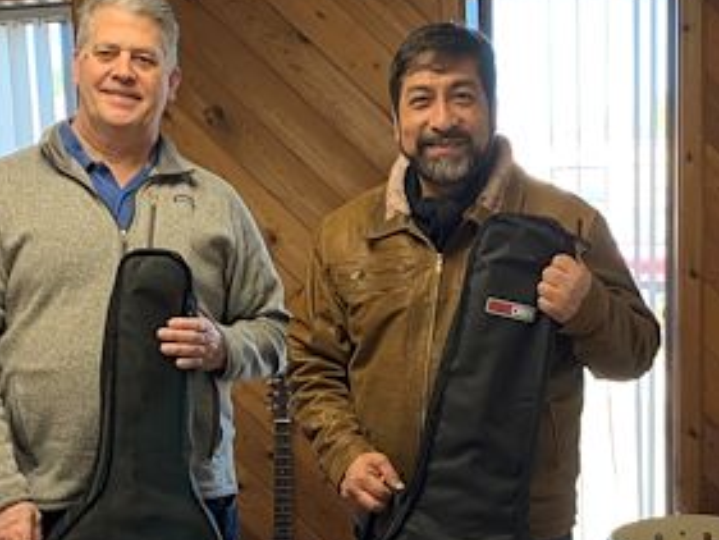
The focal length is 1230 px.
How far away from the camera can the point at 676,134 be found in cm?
295

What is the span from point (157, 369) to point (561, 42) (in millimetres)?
1737

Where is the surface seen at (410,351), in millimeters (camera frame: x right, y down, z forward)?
(74, 117, 1748)

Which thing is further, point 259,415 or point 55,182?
point 259,415

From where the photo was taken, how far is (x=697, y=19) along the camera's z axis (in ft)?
9.49

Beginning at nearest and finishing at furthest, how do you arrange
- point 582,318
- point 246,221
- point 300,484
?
point 582,318
point 246,221
point 300,484

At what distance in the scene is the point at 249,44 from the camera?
3.17 m

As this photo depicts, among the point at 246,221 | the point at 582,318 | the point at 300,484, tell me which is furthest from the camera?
the point at 300,484

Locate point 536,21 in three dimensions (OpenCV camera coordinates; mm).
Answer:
(446, -622, 3116)

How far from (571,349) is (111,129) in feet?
2.43

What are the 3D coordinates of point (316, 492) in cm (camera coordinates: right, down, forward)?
(-11, 58, 318)

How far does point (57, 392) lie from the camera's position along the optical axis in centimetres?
179

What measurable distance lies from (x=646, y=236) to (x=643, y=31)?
50cm

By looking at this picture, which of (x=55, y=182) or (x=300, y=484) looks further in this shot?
(x=300, y=484)

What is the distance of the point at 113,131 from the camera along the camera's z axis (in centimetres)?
184

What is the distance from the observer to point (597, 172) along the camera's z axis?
3.09 meters

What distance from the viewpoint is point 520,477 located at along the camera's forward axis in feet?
5.27

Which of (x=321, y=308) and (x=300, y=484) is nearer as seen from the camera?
(x=321, y=308)

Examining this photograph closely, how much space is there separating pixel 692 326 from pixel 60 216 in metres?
1.70

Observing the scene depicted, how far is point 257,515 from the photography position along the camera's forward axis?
325cm

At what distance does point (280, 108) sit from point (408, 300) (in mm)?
1497

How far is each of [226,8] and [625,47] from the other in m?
1.01

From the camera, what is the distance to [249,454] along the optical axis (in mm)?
3222
